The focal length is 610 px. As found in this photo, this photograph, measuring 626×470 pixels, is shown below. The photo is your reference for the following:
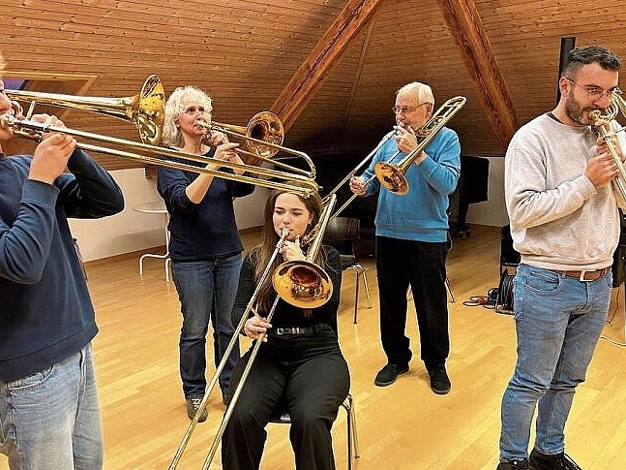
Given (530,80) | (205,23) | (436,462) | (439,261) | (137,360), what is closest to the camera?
(436,462)

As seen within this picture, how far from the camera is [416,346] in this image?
3731 millimetres

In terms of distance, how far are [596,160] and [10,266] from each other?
1605 mm

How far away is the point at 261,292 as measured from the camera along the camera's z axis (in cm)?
215

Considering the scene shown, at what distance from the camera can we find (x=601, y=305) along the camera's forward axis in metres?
2.00

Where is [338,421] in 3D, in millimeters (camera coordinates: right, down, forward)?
(117, 862, 2810)

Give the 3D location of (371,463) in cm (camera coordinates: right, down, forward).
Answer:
(24, 93, 246)

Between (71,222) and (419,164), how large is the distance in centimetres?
405

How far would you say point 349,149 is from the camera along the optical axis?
8.08m

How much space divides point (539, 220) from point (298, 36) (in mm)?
3930

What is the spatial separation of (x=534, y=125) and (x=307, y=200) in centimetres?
80

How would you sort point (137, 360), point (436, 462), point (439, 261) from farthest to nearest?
point (137, 360)
point (439, 261)
point (436, 462)

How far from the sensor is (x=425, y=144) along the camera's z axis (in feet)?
9.14

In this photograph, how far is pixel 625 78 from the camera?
518 cm

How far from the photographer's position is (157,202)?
249 inches

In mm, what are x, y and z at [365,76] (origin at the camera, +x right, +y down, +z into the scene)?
(557, -1691, 6449)

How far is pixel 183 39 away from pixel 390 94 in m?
2.83

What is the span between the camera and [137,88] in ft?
16.5

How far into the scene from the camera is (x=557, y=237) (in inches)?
76.0

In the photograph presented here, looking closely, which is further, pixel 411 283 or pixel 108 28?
pixel 108 28

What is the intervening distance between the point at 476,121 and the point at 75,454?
19.8 feet

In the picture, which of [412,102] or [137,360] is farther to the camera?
[137,360]
